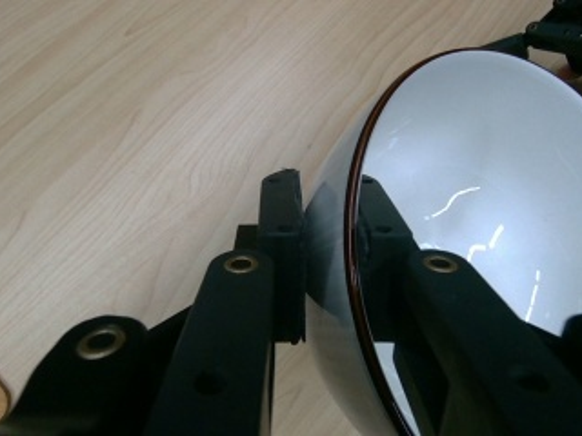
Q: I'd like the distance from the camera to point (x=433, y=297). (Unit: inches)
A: 2.7
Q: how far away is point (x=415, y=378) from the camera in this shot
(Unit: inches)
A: 2.9
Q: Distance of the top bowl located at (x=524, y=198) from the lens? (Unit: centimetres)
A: 17.2
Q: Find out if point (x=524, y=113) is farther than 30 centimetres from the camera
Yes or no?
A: No.
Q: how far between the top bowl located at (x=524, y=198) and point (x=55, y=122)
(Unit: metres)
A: 0.323
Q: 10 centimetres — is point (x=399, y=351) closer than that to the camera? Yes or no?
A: Yes.
